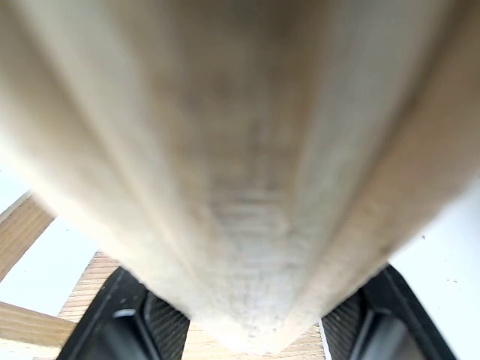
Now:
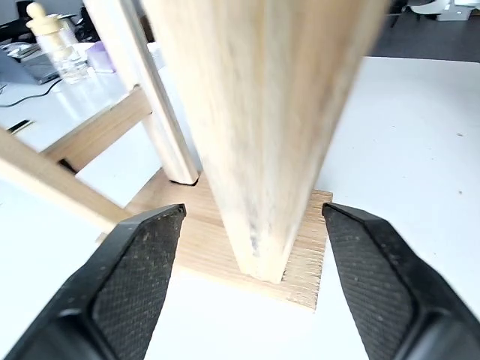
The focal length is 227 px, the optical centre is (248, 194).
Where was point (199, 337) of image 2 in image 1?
out of view
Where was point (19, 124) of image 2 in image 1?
out of view
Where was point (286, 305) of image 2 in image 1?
out of view
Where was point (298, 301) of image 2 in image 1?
out of view
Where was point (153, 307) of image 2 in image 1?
on the gripper
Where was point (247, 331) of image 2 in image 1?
out of view
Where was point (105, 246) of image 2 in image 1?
on the gripper
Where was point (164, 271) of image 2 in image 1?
on the gripper
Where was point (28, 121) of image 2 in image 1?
out of view
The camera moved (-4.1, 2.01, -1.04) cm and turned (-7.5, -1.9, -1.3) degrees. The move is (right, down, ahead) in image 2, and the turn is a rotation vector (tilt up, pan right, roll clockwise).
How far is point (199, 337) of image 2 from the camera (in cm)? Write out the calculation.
Same point in image 1: out of view, so can't triangulate
Depth ≈ 19.5 cm
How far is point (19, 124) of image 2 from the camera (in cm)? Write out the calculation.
Same point in image 1: out of view, so can't triangulate
Depth ≈ 52.0 cm
